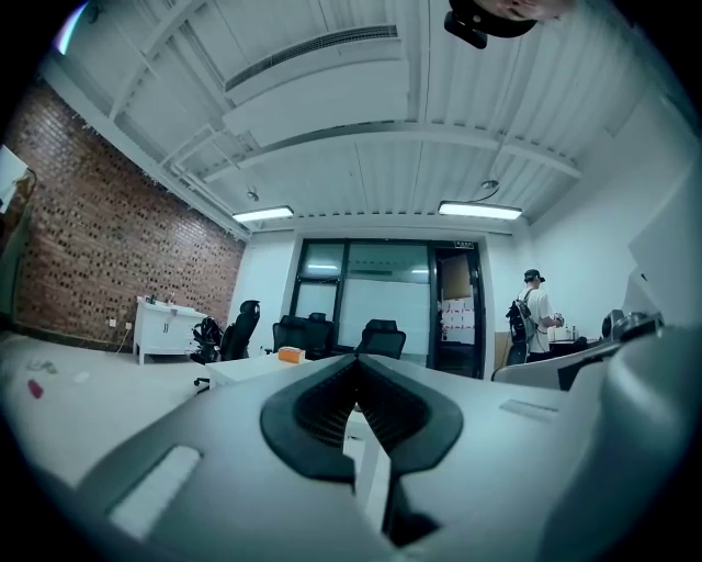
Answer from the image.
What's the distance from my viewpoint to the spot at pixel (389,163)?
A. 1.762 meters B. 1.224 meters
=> A. 1.762 meters
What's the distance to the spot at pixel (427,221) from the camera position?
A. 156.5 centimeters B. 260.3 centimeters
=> B. 260.3 centimeters
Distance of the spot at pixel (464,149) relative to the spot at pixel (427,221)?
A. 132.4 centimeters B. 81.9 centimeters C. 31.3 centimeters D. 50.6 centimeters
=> A. 132.4 centimeters
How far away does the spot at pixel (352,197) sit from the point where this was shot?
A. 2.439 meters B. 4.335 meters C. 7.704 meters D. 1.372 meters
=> A. 2.439 meters
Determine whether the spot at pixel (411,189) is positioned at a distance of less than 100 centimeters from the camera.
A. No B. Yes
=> A. No
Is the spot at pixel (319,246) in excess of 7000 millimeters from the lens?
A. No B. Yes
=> A. No
